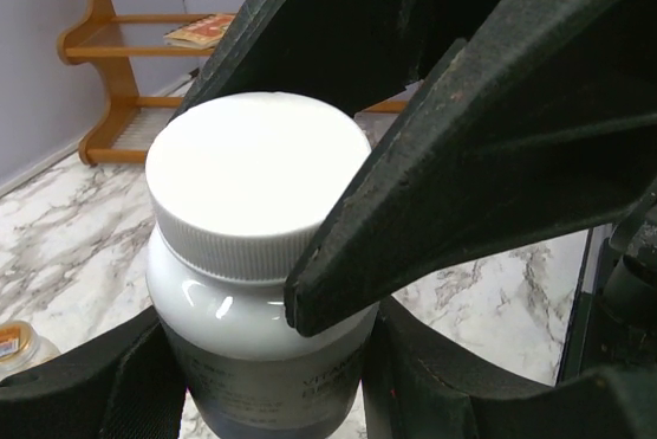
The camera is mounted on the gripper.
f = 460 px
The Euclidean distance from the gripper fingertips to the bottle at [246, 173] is 8 cm.
